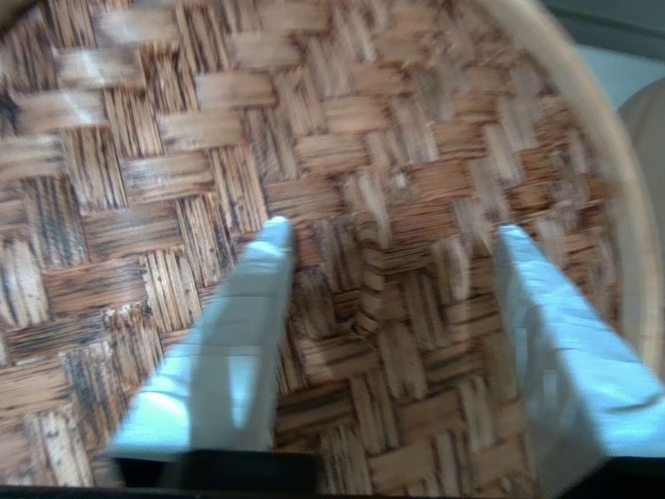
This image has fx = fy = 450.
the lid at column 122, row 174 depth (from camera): 136 mm.
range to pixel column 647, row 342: 177 mm.
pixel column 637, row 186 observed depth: 186 mm.
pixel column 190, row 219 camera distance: 138 mm.
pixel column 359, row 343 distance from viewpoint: 147 mm.
